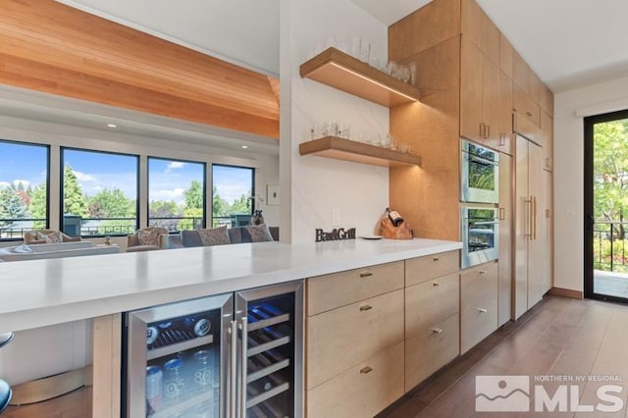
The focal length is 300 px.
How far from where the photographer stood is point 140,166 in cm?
599

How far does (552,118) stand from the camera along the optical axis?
13.2 ft

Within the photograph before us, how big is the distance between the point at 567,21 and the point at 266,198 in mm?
6571

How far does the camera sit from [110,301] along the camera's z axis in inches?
31.4

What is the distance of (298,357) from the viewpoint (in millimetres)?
1234

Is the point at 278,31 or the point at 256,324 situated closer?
the point at 256,324

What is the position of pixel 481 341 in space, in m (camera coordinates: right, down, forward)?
(1.40, 1.11, 2.48)

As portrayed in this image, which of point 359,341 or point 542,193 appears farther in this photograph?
point 542,193

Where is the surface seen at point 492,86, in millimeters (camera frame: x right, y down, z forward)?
(1555, -1066, 2588)

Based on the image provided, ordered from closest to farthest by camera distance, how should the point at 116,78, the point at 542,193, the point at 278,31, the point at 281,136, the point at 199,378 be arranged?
the point at 199,378, the point at 281,136, the point at 278,31, the point at 542,193, the point at 116,78

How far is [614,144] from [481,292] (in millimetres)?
3018

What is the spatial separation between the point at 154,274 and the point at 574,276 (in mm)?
4932

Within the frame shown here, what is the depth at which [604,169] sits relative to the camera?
145 inches

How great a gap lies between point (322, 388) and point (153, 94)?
5.44 meters

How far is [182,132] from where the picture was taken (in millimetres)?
5633

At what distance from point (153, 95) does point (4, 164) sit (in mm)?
2587

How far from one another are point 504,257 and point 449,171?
119cm

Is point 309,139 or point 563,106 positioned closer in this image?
point 309,139

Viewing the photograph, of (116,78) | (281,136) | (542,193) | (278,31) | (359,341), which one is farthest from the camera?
(116,78)

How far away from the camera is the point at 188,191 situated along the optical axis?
6.74 metres

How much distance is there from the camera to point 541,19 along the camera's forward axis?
252 centimetres

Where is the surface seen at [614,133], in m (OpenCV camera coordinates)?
(3.67, -0.92, 3.62)

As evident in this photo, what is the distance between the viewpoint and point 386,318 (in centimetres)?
157
